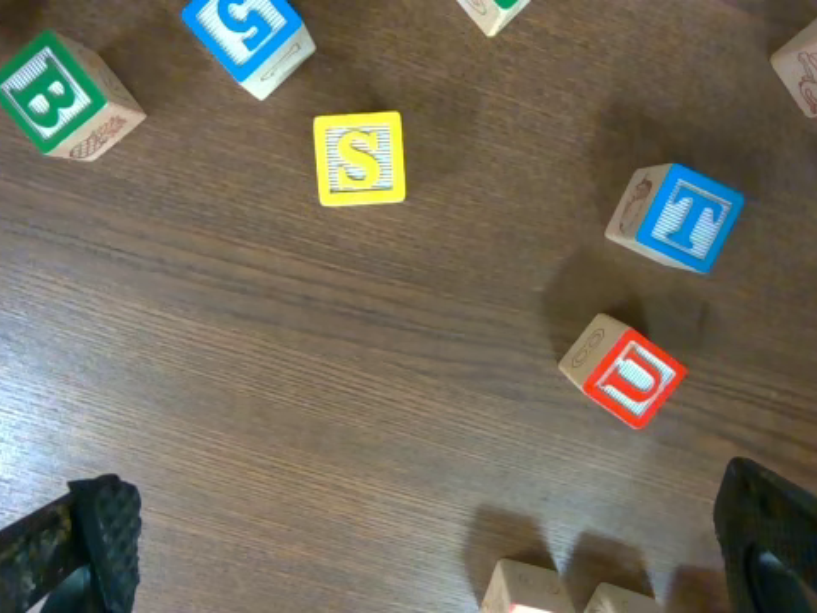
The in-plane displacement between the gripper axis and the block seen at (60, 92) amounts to 4.7 inches to the left and 2.2 inches up.
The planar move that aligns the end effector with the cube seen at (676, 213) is 3.7 inches to the right and 0.6 inches up.
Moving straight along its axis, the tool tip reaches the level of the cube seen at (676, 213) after 4.7 inches.
